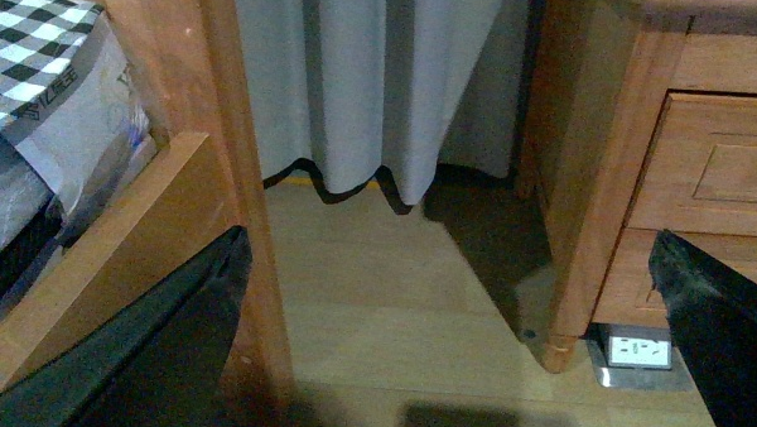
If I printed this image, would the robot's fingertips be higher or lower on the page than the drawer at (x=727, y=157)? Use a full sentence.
In the image, the robot's fingertips appear lower than the drawer at (x=727, y=157).
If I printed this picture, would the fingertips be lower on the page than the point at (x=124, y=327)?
No.
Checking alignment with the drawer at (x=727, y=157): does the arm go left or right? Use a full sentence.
To reach the drawer at (x=727, y=157), the hand has to go right.
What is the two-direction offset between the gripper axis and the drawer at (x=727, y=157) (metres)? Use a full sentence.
To center the drawer at (x=727, y=157) on the tool axis, the gripper moves 0.270 metres right and 0.156 metres down.
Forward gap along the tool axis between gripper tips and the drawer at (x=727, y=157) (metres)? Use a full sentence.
Along the gripper's pointing direction, the drawer at (x=727, y=157) lies ahead of the fingertips by 0.288 metres.
